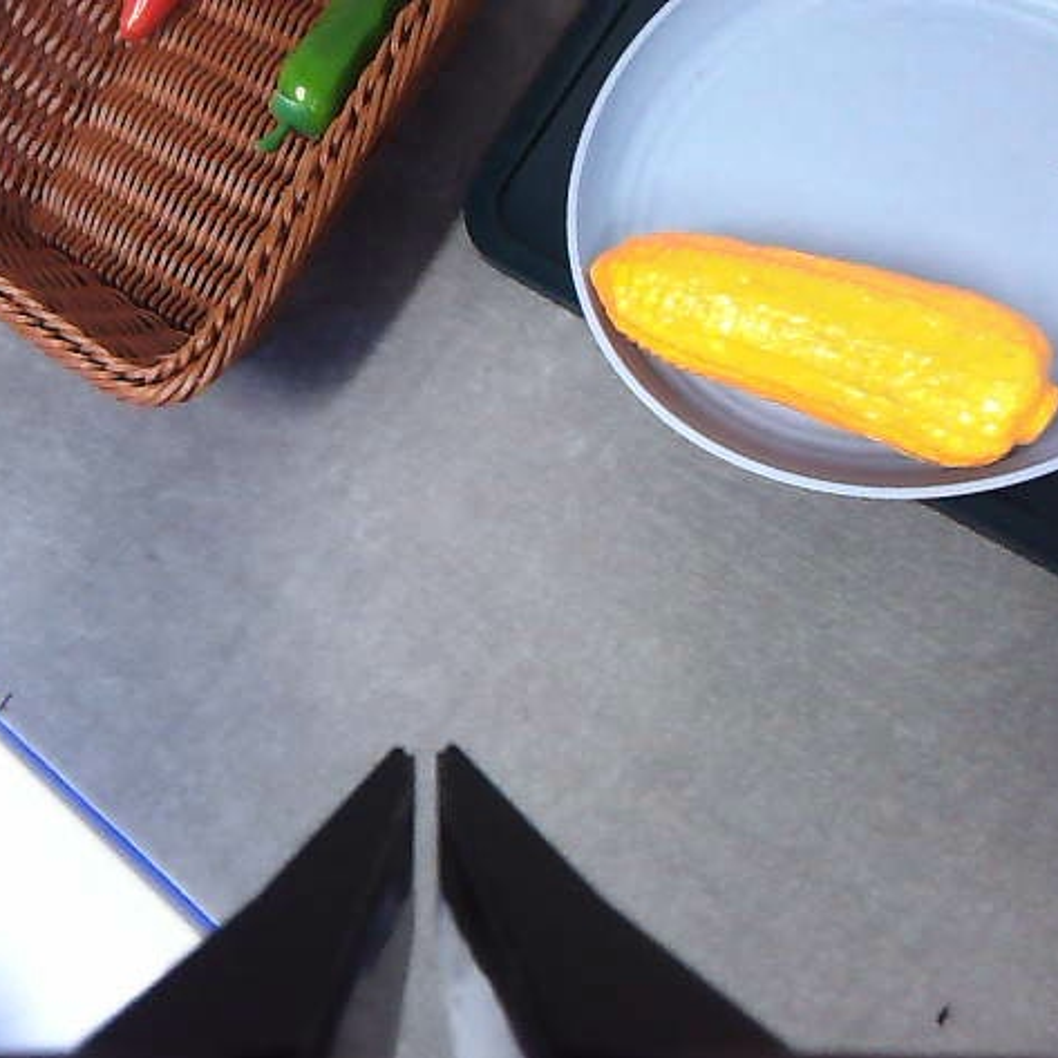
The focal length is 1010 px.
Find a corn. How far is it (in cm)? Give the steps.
Pixel: (828, 341)
Opposite edges: (598, 259), (1057, 412)
Span in pixels = √((1057 − 598)² + (412 − 259)²) = 484 px
Actual span ≈ 13.5 cm
Depth = focal length × actual span / span in pixels = 1010 × 13.5 / 484 = 28.2 cm
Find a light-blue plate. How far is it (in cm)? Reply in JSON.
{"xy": [851, 115], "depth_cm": 33.7}
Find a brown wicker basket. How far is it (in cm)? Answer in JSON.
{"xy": [124, 189], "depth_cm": 42.8}
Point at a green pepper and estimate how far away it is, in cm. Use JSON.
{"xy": [325, 68], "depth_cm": 36.5}
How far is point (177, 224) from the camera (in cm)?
41.5
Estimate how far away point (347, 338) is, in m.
0.391
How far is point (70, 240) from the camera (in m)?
0.434
